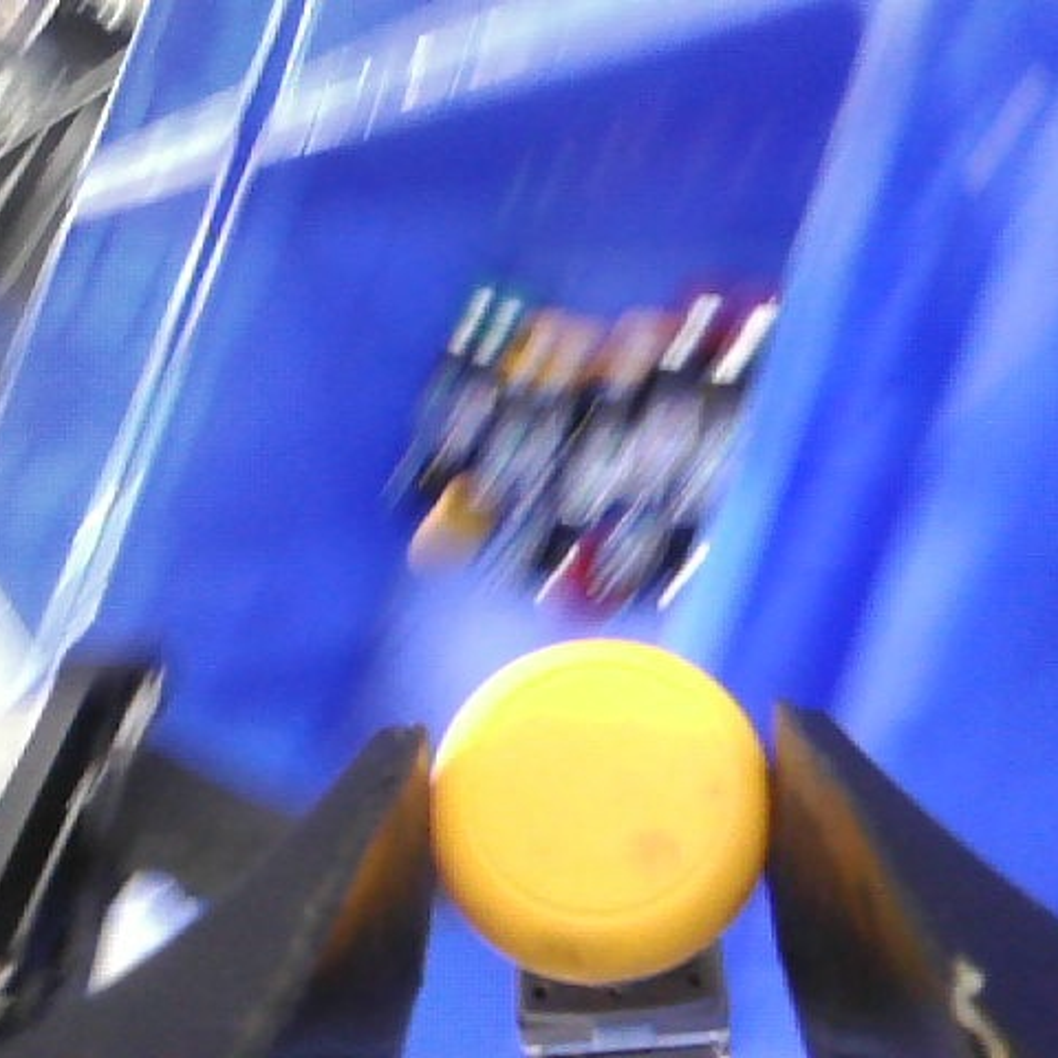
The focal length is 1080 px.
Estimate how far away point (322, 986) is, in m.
0.07
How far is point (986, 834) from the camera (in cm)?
22.4
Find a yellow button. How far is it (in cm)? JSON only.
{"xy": [598, 772], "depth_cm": 10.6}
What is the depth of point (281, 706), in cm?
61.2
